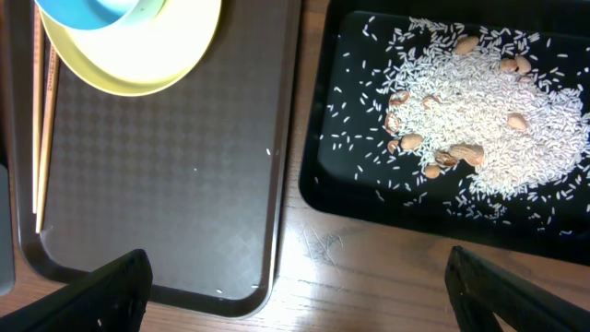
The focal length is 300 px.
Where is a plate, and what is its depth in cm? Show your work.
Position in the image: (130, 59)
Edge pixels: (60, 57), (209, 42)
Apparent span = √((209 - 60)² + (57 - 42)²) = 150 px
Actual span ≈ 14.9 cm
Distance from the camera = focal length · actual span / apparent span = 300 · 14.9 / 150 = 29.8 cm
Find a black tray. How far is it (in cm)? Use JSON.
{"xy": [343, 196], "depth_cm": 28.9}
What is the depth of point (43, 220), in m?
0.348
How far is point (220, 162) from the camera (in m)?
0.305
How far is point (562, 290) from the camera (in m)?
0.277
